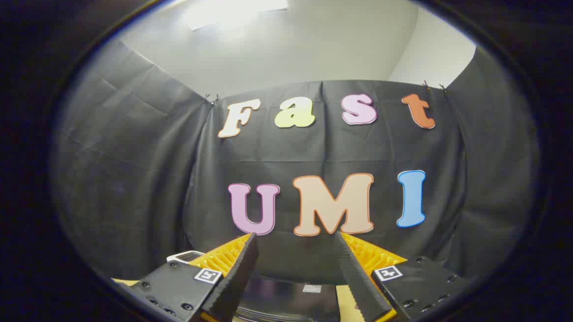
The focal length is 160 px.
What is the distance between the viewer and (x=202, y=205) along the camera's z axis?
84.0 cm

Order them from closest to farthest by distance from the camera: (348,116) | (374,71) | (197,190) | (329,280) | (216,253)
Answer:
1. (216,253)
2. (329,280)
3. (348,116)
4. (197,190)
5. (374,71)

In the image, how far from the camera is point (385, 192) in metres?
0.582

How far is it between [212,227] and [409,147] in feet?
3.742

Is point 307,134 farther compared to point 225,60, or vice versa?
point 225,60

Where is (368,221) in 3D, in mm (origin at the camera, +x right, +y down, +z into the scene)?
(338, 284, 562)

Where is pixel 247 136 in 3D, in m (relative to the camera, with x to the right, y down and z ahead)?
(-0.231, -0.166, 0.917)

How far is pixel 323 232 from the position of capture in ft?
1.974

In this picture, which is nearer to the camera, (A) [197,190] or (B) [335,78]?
(A) [197,190]

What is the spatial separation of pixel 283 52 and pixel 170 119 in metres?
1.545

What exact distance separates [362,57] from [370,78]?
15.57 inches

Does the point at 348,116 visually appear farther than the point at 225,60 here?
No

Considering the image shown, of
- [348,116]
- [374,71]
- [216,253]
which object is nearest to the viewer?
[216,253]

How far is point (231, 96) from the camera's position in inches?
45.36

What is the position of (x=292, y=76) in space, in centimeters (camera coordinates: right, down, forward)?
(5.4, -129.6, 187.1)

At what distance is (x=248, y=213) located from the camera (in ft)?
2.424

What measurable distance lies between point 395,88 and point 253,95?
973 mm

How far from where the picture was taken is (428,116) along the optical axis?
2.057ft

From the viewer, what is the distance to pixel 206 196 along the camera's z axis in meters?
0.854

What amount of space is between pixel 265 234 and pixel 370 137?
0.728 meters

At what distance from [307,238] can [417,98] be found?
1.119 meters

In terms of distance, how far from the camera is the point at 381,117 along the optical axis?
0.717 metres

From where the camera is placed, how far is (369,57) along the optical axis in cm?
139.6
